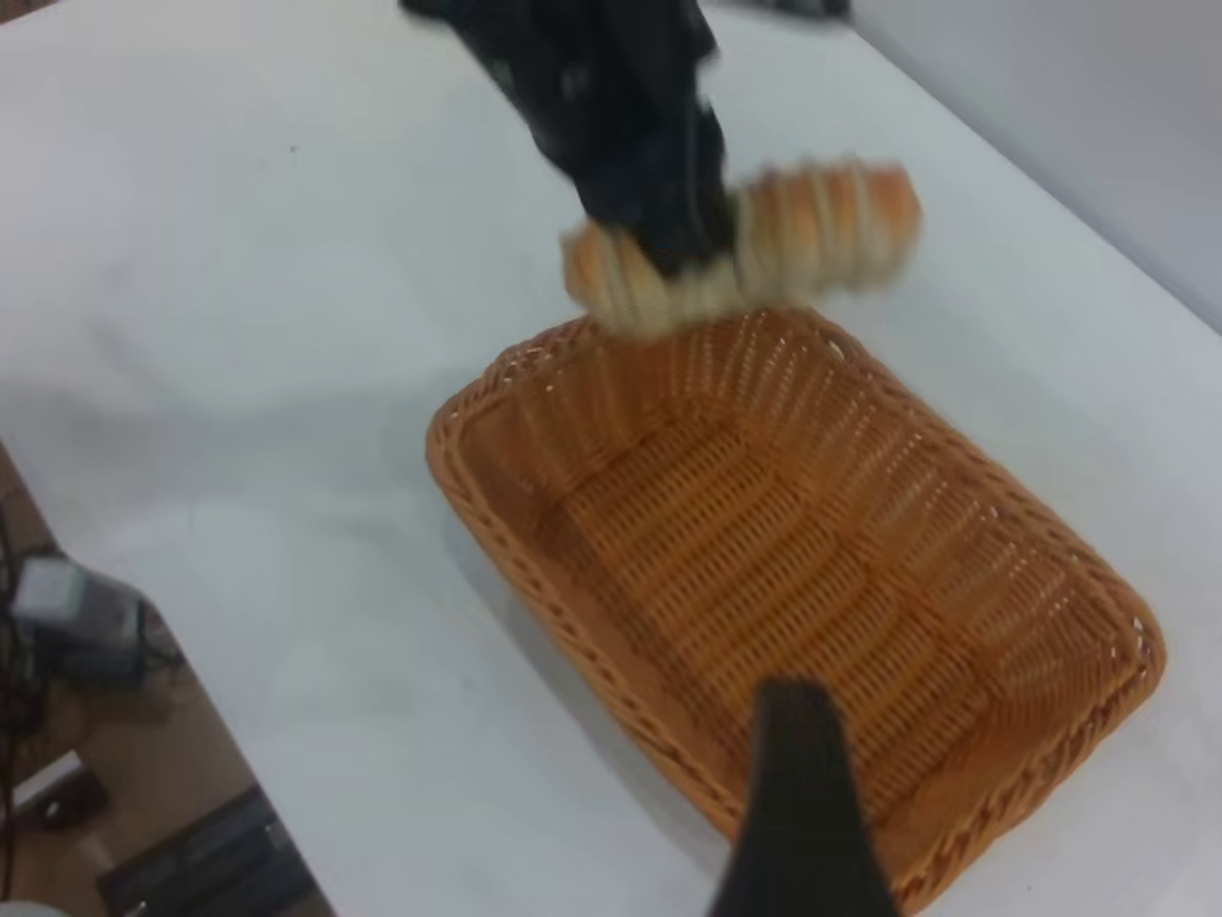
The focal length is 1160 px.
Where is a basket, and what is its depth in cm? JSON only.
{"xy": [821, 574], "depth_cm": 58.1}
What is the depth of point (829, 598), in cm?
57.4
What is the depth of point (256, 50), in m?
0.788
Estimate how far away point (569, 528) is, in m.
0.592
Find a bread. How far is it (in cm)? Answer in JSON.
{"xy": [821, 222], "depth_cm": 40.8}
